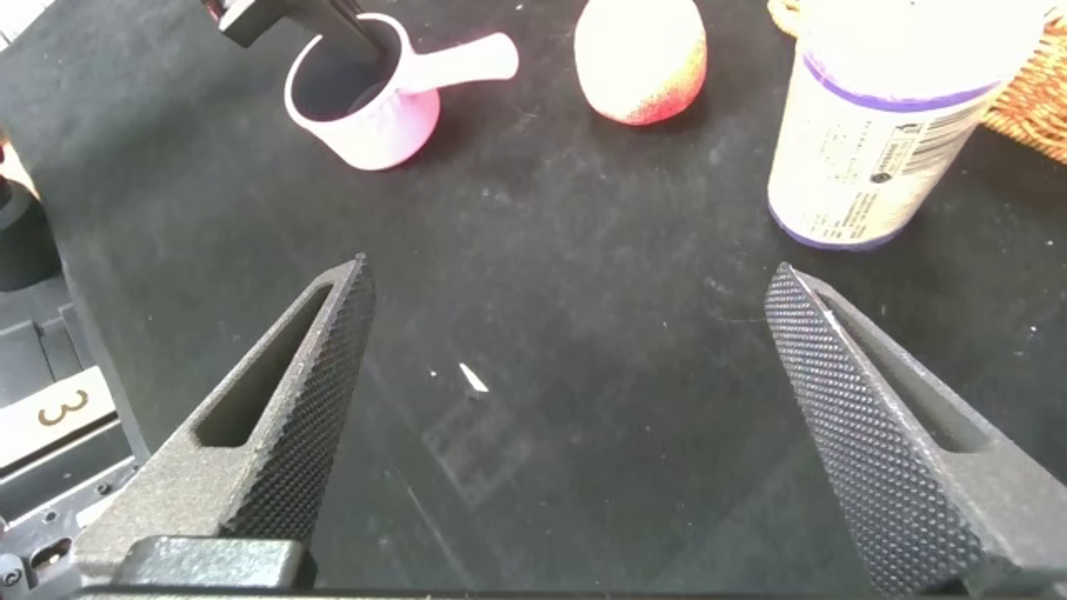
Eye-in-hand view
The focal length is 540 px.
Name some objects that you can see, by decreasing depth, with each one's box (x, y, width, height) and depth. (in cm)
pink cup with handle: [285, 13, 233, 157]; 31.7 cm
red and yellow apple: [575, 0, 132, 125]; 27.2 cm
white plastic canister: [769, 0, 276, 250]; 16.8 cm

